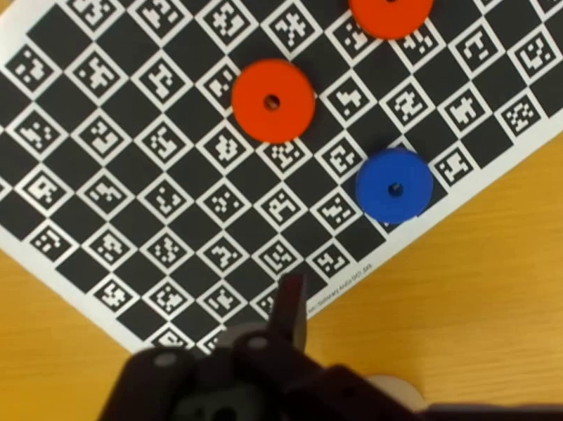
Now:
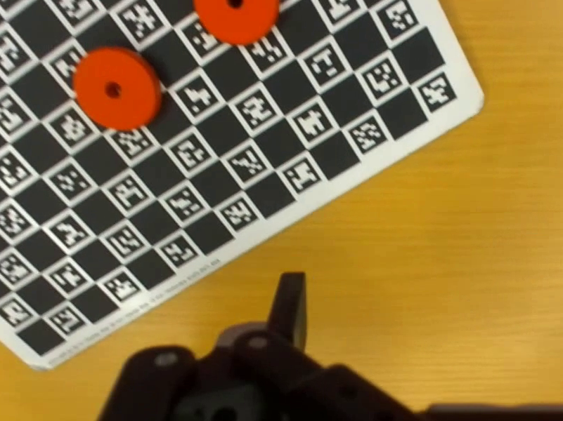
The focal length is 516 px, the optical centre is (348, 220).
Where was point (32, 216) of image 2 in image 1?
[187, 242]
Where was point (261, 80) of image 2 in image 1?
[412, 73]
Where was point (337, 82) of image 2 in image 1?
[489, 64]
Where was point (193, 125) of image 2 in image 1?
[344, 129]
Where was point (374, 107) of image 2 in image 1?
[528, 85]
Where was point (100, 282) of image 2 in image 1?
[253, 301]
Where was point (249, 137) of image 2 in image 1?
[401, 134]
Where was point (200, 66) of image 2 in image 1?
[351, 67]
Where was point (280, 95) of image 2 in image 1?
[431, 86]
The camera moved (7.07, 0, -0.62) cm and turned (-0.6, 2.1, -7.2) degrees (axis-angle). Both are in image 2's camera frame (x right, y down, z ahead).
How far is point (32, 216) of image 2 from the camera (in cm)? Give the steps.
Match in image 1: (187, 242)
Lens distortion: small
Without the rotation = (187, 242) rotated by (0.6, -2.1, 7.2) degrees = (165, 215)
Disparity in x = 165 - 32 = 133 px
Pixels from centre = 165 - 348 = -183 px
Depth = (focal length * move right - pixels from centre * move ahead) / disparity = (516 * 7.07 - (-183) * (-0.62)) / 133 = (3648.12 - 113.46) / 133 = 3534.66 / 133 = 26.6 cm
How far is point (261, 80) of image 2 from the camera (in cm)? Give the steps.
Match in image 1: (412, 73)
Lens distortion: small
Without the rotation = (412, 73) rotated by (0.6, -2.1, 7.2) degrees = (411, 76)
Disparity in x = 411 - 261 = 150 px
Pixels from centre = 411 - 348 = 63 px
Depth = (focal length * move right - pixels from centre * move ahead) / disparity = (516 * 7.07 - 63 * (-0.62)) / 150 = (3648.12 - (-39.06)) / 150 = 3687.18 / 150 = 24.6 cm
